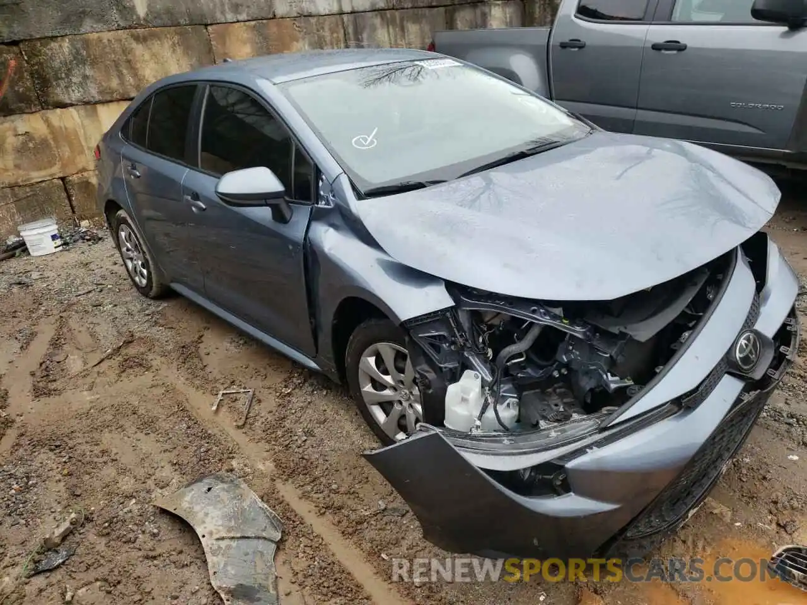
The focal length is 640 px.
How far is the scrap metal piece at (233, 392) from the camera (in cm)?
373.6
